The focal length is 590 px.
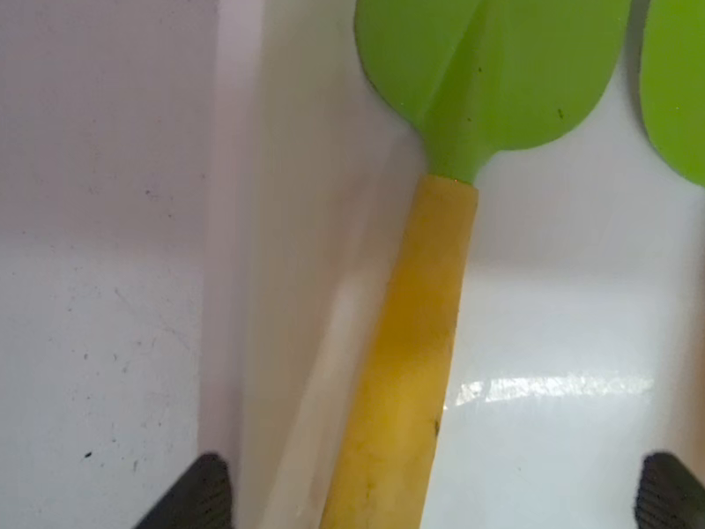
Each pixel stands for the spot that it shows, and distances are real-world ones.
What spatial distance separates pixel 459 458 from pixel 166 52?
13.6 cm

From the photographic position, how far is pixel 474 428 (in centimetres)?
17.5

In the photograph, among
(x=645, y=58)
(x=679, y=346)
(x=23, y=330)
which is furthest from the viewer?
(x=23, y=330)

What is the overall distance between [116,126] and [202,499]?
113 mm

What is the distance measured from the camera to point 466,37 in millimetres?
144

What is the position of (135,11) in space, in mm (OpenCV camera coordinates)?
(-60, -66, 166)

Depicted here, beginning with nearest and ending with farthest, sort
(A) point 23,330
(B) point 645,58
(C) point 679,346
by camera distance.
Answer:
(B) point 645,58
(C) point 679,346
(A) point 23,330

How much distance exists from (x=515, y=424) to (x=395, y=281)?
0.189 feet

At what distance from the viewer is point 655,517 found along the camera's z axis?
91 mm

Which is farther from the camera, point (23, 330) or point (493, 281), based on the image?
point (23, 330)

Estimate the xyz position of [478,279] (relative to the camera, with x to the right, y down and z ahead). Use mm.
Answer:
(36, 3, 164)

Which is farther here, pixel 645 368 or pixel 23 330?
pixel 23 330

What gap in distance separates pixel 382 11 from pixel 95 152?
9.1 centimetres

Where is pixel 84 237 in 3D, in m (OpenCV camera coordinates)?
(-0.076, -0.009, 0.182)

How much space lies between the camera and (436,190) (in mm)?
146

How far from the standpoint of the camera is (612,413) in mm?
169

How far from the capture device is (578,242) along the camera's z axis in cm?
15.8

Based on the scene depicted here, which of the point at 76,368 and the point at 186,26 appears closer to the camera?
the point at 186,26

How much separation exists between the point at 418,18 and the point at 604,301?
3.51 inches

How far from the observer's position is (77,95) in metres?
0.173

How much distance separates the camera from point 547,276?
0.162m

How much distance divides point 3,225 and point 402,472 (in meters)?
0.131

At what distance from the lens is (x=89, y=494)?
20.0cm
